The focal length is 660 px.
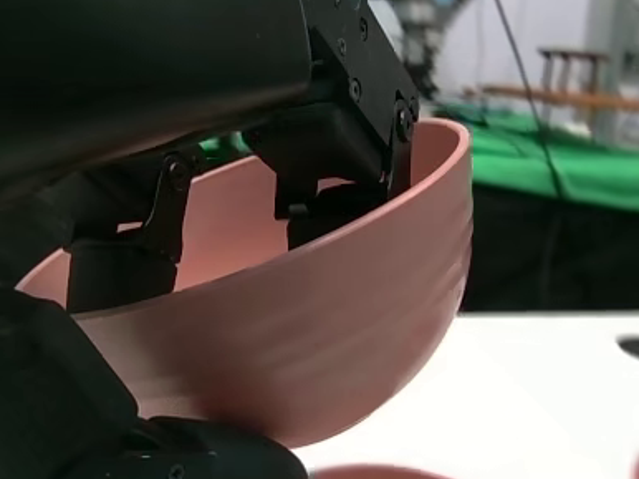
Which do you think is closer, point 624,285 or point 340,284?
point 340,284

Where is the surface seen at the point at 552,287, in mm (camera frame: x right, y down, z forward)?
(360, 75, 1010)

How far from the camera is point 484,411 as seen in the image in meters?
0.43

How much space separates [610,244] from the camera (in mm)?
1015

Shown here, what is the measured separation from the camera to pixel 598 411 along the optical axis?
17.25 inches

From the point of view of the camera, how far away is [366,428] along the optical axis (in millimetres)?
396

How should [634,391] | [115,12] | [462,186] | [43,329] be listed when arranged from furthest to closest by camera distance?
[634,391], [462,186], [43,329], [115,12]

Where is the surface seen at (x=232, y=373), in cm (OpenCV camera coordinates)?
(-1.6, 2.5, 12.2)

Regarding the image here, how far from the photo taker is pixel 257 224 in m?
0.24

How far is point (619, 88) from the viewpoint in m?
1.58

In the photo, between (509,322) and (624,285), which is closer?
(509,322)

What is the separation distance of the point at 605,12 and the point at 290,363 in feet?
5.86

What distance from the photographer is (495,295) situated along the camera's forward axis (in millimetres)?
992

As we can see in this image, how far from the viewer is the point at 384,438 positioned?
1.261 ft

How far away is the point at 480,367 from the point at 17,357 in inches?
17.56

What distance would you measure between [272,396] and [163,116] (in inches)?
2.67

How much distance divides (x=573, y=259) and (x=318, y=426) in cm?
95.2

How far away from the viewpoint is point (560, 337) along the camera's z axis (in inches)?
22.22

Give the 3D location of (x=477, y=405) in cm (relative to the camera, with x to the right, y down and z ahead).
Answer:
(10.6, 11.1, 43.4)

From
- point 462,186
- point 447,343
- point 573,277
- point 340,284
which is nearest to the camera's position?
point 340,284

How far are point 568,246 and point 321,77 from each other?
0.96m

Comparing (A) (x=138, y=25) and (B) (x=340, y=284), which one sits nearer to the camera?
(A) (x=138, y=25)

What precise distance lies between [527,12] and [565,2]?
4.98 inches
